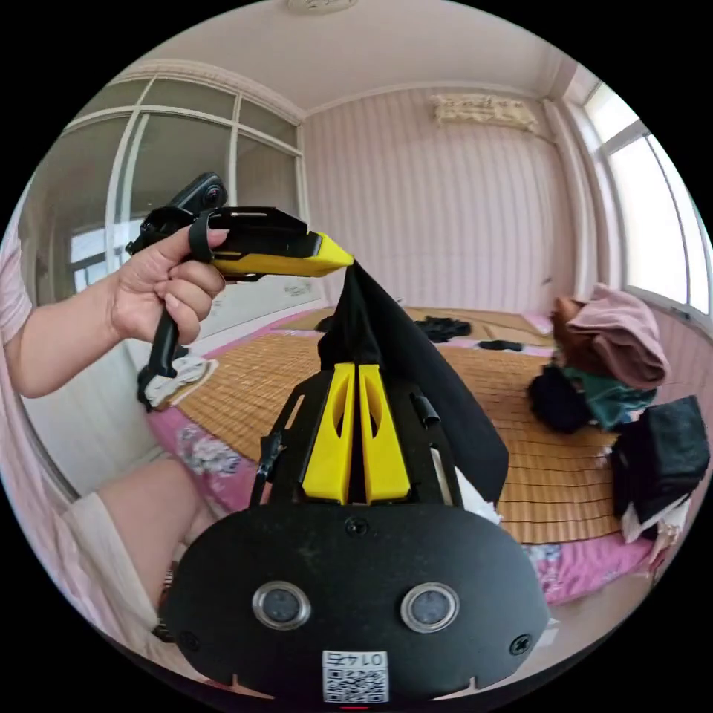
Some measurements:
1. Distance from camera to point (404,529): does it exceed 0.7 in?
Yes.
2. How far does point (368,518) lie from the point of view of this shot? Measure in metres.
Looks like 0.046 m.
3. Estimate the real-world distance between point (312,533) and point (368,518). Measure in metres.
Straight line: 0.015 m.
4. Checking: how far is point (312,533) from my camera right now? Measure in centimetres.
Looks like 4.1 cm.
